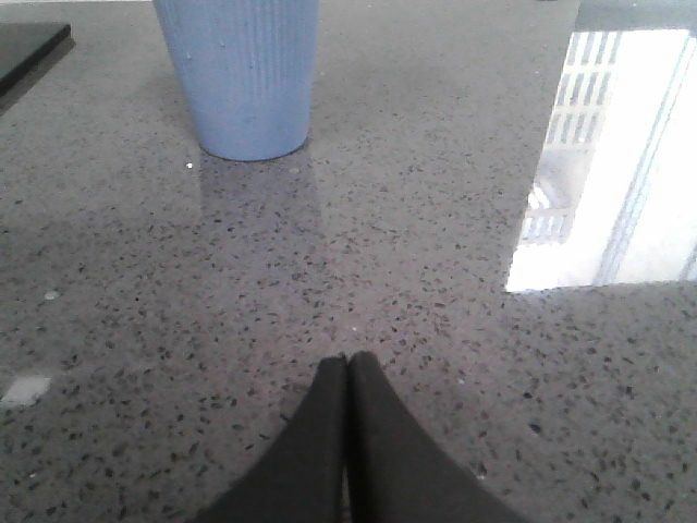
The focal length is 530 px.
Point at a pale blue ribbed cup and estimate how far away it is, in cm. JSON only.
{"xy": [242, 71], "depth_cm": 23.3}
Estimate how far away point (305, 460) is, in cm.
6.8
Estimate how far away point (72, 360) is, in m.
0.161
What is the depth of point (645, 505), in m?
0.128
